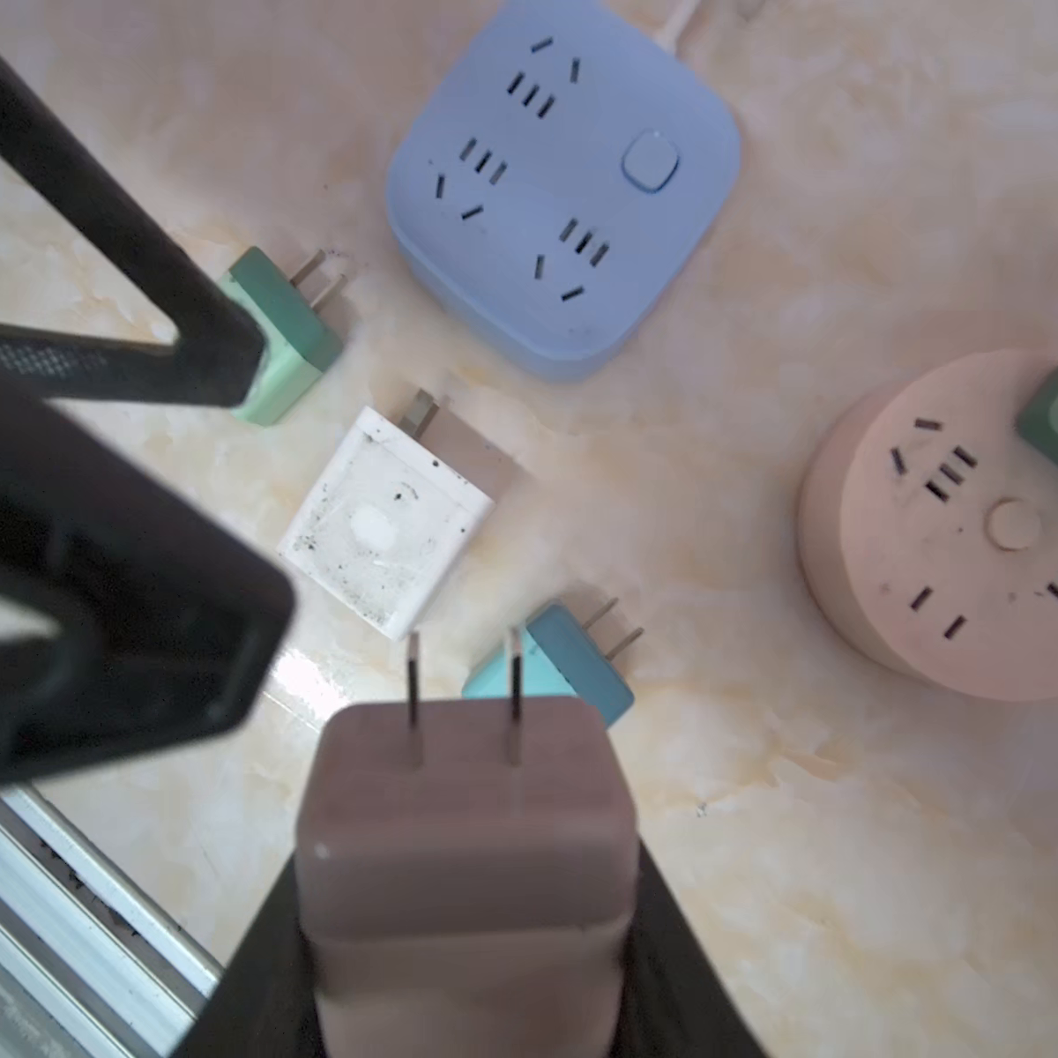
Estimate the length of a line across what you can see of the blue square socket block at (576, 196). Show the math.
True size: about 9.8 cm
Edges: (435, 91), (677, 272)
Size in the image = sqrt((677 - 435)^2 + (272 - 91)^2) = 302 px
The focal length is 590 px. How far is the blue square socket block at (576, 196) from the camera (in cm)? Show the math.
Depth = focal length * true size / size in the image = 590 * 9.8 / 302 = 19.1 cm
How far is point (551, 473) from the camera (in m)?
0.22
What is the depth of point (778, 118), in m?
0.21
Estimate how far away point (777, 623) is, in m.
0.21
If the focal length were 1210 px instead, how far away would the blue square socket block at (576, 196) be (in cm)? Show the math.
Depth = focal length * true size / size in the image = 1210 * 9.8 / 302 = 39.3 cm
